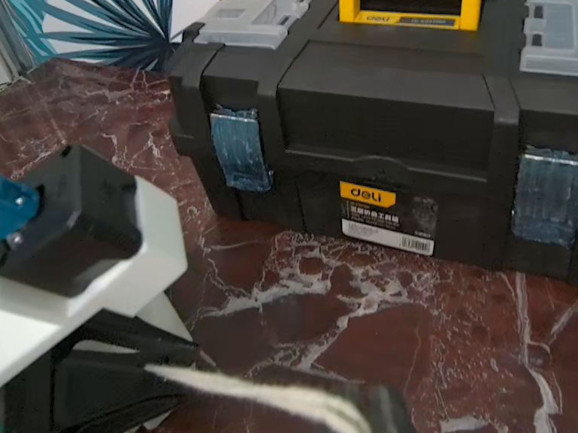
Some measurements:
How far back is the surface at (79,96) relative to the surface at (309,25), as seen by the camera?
0.354 m
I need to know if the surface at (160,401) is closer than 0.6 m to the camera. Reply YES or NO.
YES
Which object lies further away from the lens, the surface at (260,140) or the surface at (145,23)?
the surface at (145,23)
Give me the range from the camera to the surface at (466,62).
0.352 m
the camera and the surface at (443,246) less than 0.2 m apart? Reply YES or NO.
NO
